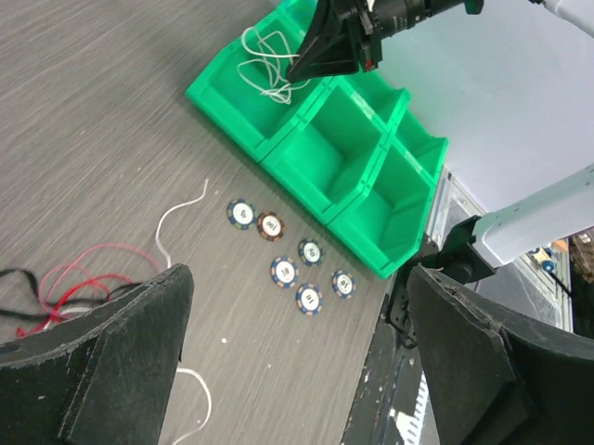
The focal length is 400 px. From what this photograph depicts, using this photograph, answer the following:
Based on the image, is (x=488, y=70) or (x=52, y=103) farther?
(x=488, y=70)

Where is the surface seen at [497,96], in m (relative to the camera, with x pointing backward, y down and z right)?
(-0.701, -0.225, 0.358)

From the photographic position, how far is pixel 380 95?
73.8 centimetres

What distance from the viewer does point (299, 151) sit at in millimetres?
598

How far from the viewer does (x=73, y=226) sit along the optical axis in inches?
15.16

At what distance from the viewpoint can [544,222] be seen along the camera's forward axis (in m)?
0.466

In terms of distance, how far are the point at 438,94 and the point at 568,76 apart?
8.18 inches

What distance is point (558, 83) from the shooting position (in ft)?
2.119

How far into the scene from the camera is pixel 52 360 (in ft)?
0.219

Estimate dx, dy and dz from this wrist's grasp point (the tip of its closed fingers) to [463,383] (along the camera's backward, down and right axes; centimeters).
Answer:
(5.2, 2.1, 3.8)

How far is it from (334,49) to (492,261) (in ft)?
1.130

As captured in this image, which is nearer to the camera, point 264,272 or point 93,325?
point 93,325

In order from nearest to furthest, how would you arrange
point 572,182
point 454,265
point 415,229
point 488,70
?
point 572,182
point 454,265
point 415,229
point 488,70

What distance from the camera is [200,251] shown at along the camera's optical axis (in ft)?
1.485

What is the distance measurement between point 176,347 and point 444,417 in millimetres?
84

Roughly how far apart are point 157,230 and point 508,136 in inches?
25.79

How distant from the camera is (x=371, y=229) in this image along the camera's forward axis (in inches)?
25.09

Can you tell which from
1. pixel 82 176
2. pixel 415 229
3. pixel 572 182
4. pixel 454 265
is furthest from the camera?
pixel 415 229

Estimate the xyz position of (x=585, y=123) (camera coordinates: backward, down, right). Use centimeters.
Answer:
(-67.2, -17.2, 50.2)

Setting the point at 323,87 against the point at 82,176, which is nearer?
the point at 82,176

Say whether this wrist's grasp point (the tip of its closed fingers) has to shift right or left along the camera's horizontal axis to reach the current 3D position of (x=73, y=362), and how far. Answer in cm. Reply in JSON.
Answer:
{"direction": "left", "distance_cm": 4.3}

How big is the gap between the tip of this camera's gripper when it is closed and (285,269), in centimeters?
36.3

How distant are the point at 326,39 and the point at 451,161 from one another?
0.525 meters

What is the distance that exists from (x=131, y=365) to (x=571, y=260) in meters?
1.929

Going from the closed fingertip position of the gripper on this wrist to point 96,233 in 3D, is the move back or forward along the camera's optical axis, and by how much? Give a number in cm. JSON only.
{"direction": "forward", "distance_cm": 24.7}

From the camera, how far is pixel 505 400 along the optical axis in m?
0.077

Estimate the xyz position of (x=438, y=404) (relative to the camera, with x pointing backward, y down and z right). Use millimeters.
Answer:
(-115, 54, 42)
